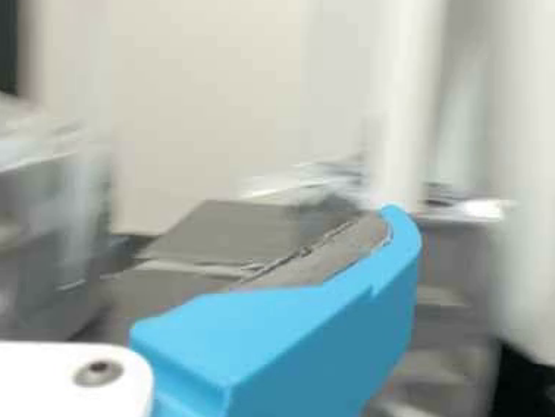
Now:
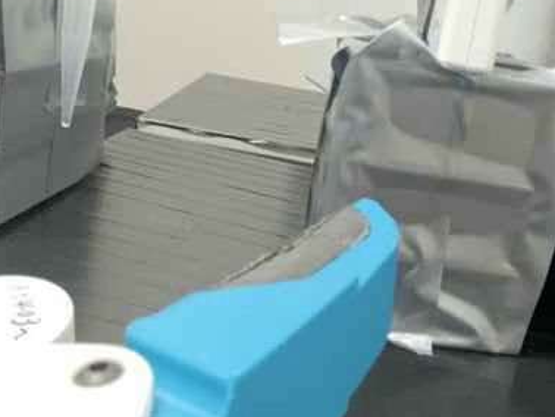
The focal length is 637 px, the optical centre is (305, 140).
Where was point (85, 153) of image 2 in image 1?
[88, 301]
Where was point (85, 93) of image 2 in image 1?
[91, 245]
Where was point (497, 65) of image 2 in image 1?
[427, 203]
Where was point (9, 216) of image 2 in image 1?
hidden
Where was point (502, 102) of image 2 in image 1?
[431, 236]
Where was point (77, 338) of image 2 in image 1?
out of view
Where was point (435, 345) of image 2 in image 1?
out of view
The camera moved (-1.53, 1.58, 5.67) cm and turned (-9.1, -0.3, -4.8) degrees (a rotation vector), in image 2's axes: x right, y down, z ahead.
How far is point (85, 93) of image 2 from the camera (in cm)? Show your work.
Match in image 1: (91, 245)
Lens distortion: small
Without the rotation = (91, 245) rotated by (9.1, 0.3, 4.8) degrees = (93, 125)
Shift in y = 125 − 93 = 32 px
Pixels from centre = 125 − 140 = -15 px
Depth = (focal length × move down − pixels from centre × move ahead) / shift = (637 × 1.58 − (-15) × 5.67) / 32 = (1006.46 − (-85.05)) / 32 = 1091.51 / 32 = 34.1 cm
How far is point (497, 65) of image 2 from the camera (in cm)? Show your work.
Match in image 1: (427, 203)
Lens distortion: small
Without the rotation = (427, 203) rotated by (9.1, 0.3, 4.8) degrees = (428, 112)
Shift in x = 428 − 497 = -69 px
Pixels from centre = 428 − 305 = 123 px
Depth = (focal length × move right − pixels from centre × move ahead) / shift = (637 × (-1.53) − 123 × 5.67) / (-69) = (-974.61 − 697.41) / (-69) = -1672.02 / (-69) = 24.2 cm
